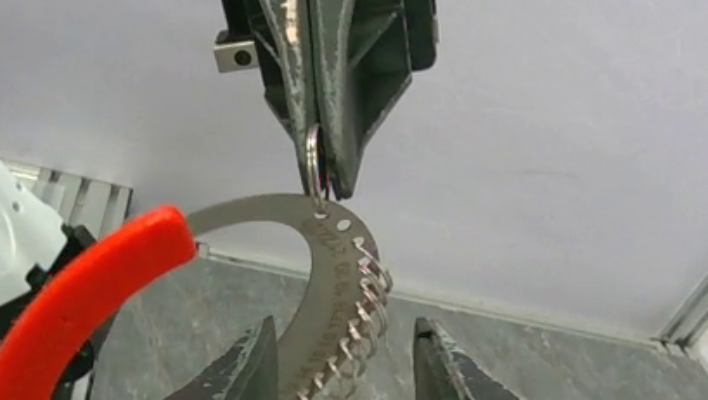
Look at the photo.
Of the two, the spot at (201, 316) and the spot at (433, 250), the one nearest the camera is the spot at (201, 316).
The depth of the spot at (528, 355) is 79.5 centimeters.
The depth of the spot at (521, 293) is 92.4 centimeters.
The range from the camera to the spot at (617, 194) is 85.6 centimeters.
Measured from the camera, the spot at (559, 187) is 84.1 centimeters away.
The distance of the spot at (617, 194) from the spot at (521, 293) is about 16.7 centimeters.
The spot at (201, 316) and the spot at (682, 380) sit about 56.6 centimeters from each other.
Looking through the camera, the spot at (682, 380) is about 86.0 centimeters away.
